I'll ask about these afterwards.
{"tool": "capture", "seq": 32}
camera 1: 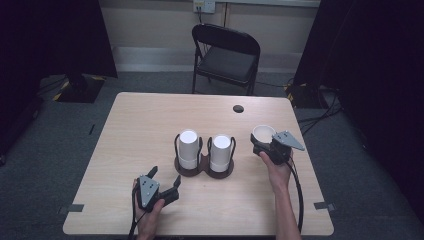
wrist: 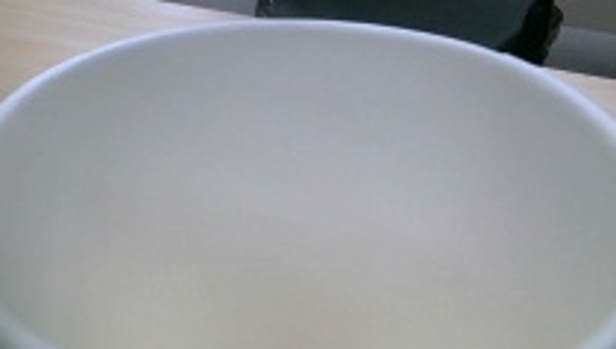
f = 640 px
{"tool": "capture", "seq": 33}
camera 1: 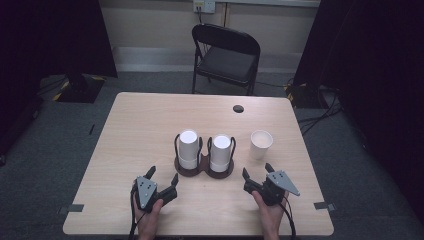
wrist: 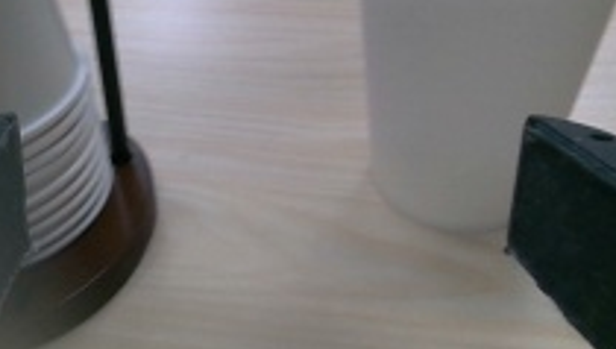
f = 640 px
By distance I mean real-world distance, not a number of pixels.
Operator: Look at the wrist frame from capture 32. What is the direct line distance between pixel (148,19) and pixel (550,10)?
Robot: 23.4in
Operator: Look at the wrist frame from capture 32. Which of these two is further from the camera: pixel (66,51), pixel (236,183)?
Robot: pixel (66,51)
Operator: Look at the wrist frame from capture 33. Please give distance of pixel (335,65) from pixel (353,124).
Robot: 1.8in
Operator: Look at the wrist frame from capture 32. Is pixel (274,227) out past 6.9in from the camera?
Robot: no
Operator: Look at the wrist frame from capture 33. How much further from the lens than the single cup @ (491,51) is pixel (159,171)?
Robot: 2.7in
